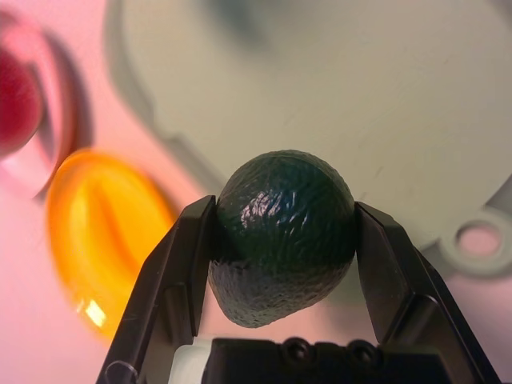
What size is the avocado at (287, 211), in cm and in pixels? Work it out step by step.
Real size ≈ 6.5 cm
Edges: (274, 320), (295, 151)
Size in pixels = √((295 − 274)² + (320 − 151)²) = 170 px
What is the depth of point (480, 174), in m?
0.159
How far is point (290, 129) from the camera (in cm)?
20.9
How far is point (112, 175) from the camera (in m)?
0.292
